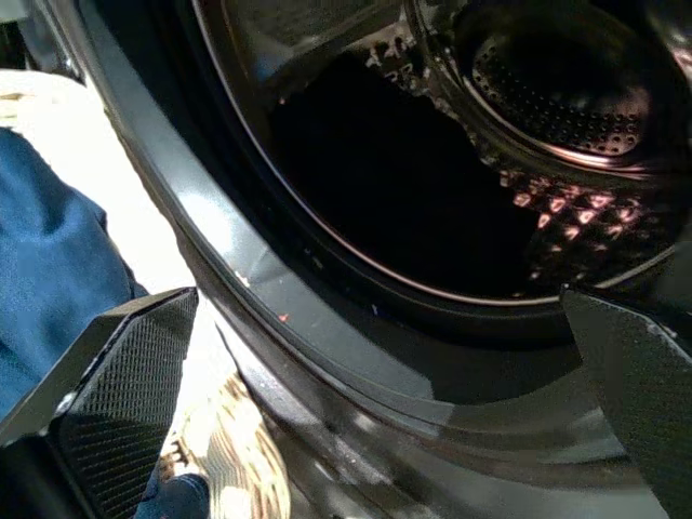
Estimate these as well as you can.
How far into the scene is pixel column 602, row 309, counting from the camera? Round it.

It's about 3in away.

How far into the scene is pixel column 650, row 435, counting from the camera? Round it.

It's about 3in away.

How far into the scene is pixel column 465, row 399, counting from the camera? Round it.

It's about 7in away.

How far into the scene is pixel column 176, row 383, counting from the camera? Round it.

It's about 4in away.

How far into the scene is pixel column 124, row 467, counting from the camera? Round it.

It's about 3in away.

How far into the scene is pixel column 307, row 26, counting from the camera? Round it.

It's about 16in away.

